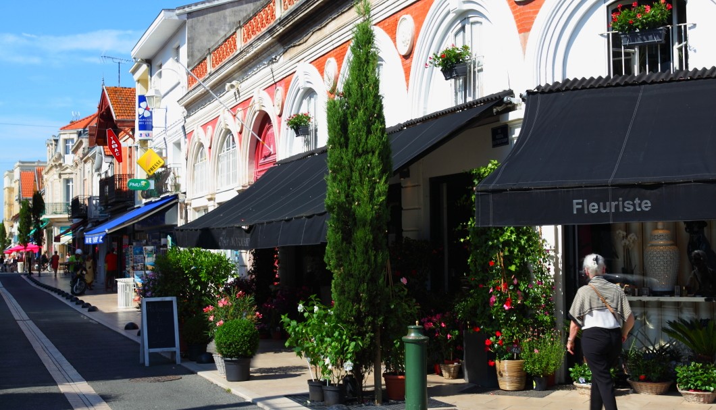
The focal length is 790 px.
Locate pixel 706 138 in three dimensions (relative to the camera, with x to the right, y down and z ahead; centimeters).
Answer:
(328, -62, 748)

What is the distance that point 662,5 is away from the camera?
28.7 feet

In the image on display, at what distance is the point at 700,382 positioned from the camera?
8242 mm

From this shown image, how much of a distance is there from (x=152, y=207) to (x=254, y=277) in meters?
11.3

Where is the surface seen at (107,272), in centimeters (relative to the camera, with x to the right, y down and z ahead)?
(-1129, 304, 3572)

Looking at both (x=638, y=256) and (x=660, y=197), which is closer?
(x=660, y=197)

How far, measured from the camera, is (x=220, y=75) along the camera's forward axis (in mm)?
21438

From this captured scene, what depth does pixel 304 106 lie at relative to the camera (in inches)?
682

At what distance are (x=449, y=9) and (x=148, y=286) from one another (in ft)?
22.8

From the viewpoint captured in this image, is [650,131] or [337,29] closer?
[650,131]

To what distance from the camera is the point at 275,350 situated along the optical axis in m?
14.0

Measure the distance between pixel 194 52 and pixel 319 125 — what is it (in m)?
11.3

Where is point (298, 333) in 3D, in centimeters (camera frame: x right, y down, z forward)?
(-67, 146, 901)

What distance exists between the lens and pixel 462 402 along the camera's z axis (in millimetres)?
8898

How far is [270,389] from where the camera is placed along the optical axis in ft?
32.8

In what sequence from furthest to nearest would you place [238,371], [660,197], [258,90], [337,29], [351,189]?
1. [258,90]
2. [337,29]
3. [238,371]
4. [351,189]
5. [660,197]

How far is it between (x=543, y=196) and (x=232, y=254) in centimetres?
1510

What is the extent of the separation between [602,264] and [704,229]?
214 centimetres

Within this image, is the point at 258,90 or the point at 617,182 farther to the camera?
the point at 258,90

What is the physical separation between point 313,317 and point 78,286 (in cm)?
2575

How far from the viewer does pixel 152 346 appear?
40.7 feet

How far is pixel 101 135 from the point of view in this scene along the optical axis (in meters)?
41.7

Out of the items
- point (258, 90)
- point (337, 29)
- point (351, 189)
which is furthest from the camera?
point (258, 90)
